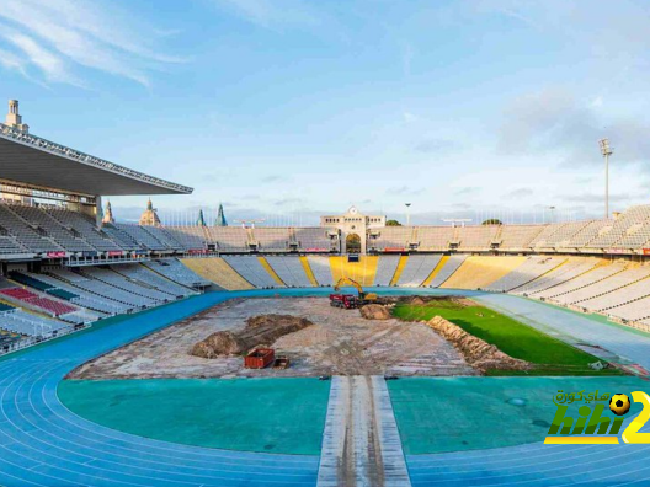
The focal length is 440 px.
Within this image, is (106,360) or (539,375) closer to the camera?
(539,375)

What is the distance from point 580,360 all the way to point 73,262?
47579 mm

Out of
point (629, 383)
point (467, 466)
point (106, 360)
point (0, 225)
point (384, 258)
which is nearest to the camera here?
point (467, 466)

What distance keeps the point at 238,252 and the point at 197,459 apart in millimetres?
65312

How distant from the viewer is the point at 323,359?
26264 millimetres

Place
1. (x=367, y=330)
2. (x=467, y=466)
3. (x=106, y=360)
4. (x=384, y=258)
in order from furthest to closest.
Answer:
(x=384, y=258) > (x=367, y=330) > (x=106, y=360) > (x=467, y=466)

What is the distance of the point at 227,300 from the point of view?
175ft

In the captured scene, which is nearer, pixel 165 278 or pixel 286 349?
pixel 286 349

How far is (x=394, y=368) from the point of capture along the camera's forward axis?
2411 centimetres

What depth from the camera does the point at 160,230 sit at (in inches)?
3012

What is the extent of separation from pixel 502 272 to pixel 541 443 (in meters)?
52.8

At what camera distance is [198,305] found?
49601 mm

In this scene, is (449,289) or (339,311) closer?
(339,311)

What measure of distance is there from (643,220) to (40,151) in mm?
61798

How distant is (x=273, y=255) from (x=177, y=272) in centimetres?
1921

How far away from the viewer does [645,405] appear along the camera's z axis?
1715 centimetres

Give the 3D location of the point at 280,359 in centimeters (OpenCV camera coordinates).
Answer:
(-255, 668, 2545)

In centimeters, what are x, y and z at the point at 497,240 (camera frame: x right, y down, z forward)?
(2966, -52, 7410)

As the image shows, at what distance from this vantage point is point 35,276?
4396 centimetres

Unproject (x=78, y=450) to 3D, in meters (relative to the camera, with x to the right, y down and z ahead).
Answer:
(-8.33, 7.02, 15.32)

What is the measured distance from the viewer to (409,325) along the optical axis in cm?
3637

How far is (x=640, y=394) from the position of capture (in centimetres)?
1864

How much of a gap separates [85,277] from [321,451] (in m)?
43.4
